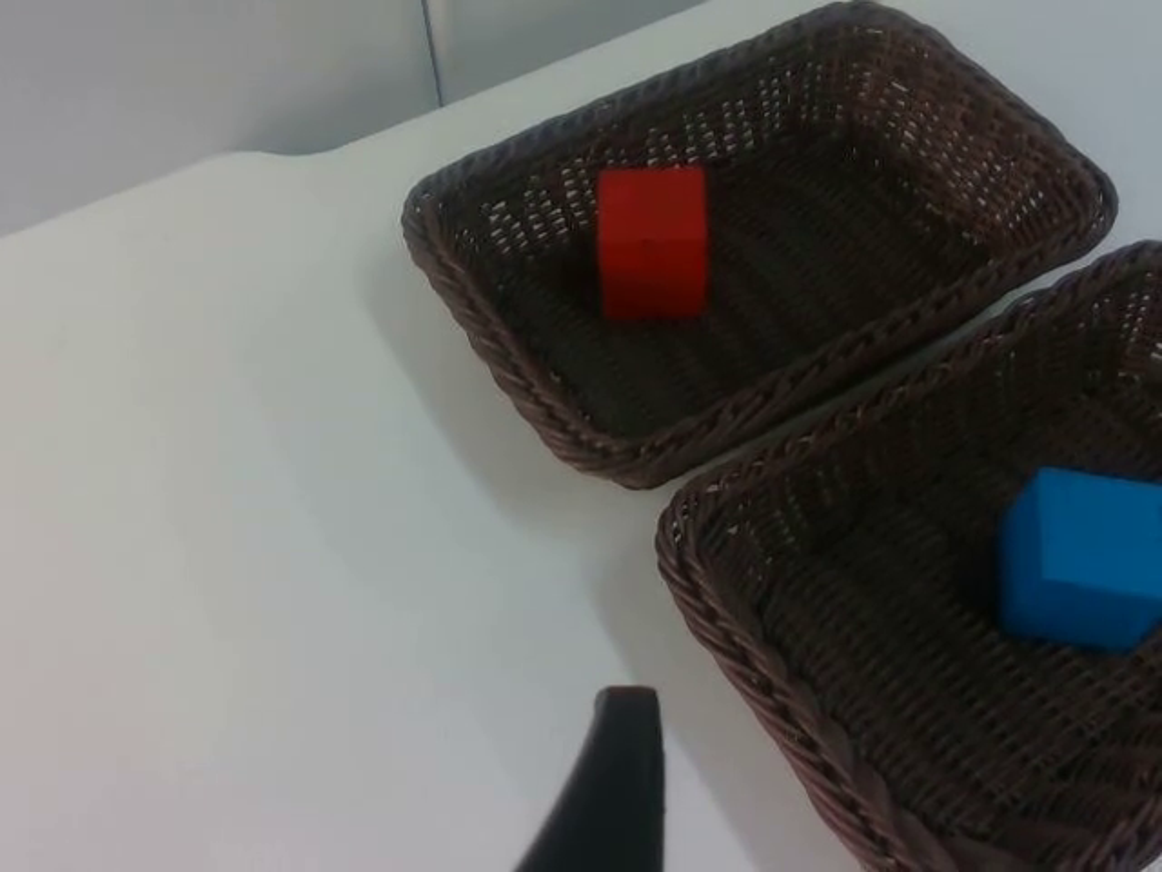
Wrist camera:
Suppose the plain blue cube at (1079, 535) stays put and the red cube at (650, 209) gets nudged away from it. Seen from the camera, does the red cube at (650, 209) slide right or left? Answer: left
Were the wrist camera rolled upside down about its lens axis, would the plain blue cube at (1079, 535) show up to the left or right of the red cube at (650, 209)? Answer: left
